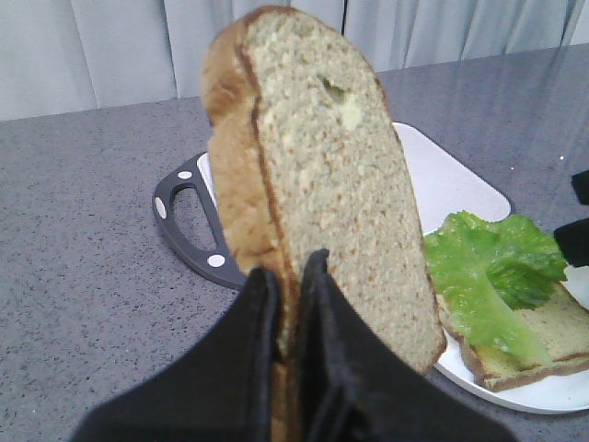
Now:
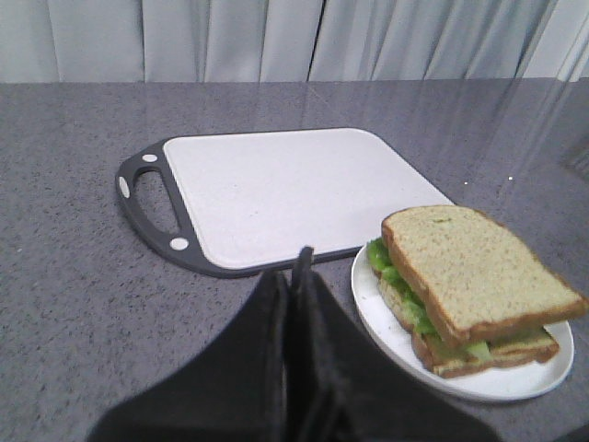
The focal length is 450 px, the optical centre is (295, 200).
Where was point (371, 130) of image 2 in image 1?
[406, 121]
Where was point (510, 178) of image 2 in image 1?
[562, 157]
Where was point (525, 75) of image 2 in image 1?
[572, 41]
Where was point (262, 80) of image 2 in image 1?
hidden
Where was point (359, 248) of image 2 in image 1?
hidden
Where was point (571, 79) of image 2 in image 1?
out of view
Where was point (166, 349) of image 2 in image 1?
hidden
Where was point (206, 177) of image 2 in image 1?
hidden
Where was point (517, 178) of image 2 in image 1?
[570, 156]
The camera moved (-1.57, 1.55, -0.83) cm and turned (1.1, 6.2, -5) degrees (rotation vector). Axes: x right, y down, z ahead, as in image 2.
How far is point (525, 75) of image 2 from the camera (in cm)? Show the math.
Match in image 1: (572, 41)
Lens distortion: small
With the camera's turn undone = (572, 41) rotated by (-1.1, -6.2, 5) degrees = (519, 81)
Shift in x = 519 - 525 = -6 px, too small to triangulate
Depth by eye ≈ 104.1 cm
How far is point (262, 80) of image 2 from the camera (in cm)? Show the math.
Match in image 1: hidden, so can't triangulate
Depth by eye ≈ 77.1 cm
